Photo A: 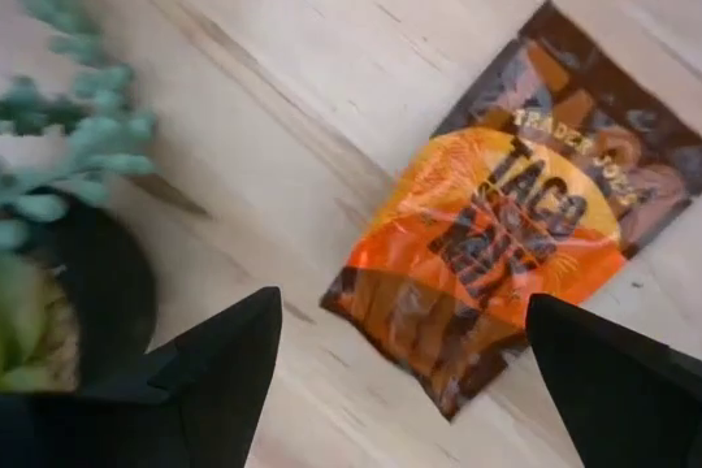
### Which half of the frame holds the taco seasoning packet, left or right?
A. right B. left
A. right

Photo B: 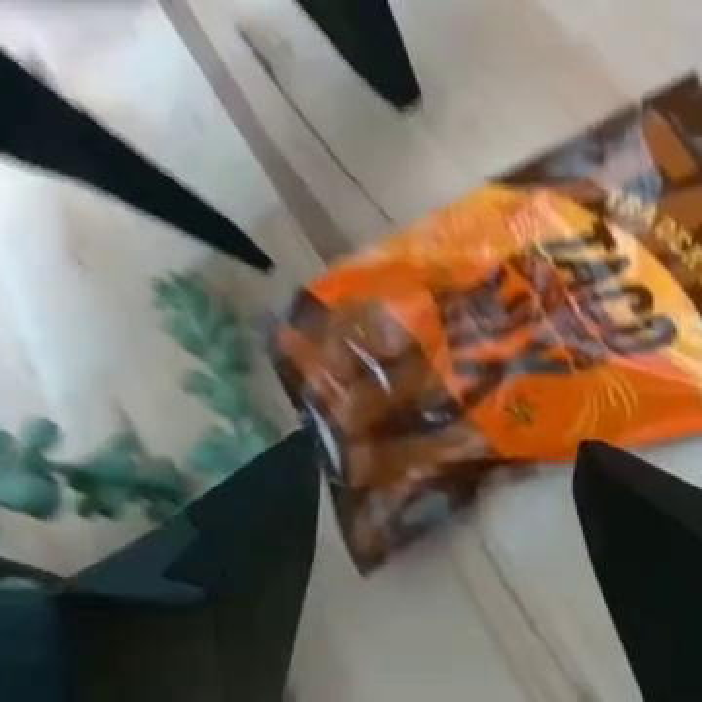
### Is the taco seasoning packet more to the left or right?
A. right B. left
A. right

